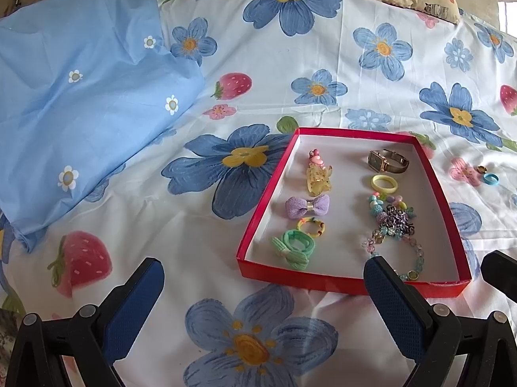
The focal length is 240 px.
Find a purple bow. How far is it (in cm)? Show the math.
Position in the image: (298, 206)
Edges: (286, 208), (329, 205)
Size in pixels = sqrt((329 - 286)^2 + (208 - 205)^2) = 43 px
True size: about 4.8 cm
Distance from the camera = focal length * true size / size in pixels = 240 * 4.8 / 43 = 26.8 cm
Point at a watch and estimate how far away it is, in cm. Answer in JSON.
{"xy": [379, 160], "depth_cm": 32.2}
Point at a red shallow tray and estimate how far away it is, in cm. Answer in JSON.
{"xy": [254, 270], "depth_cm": 20.6}
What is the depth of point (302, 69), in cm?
60.3
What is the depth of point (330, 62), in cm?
57.7
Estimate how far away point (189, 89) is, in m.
0.607
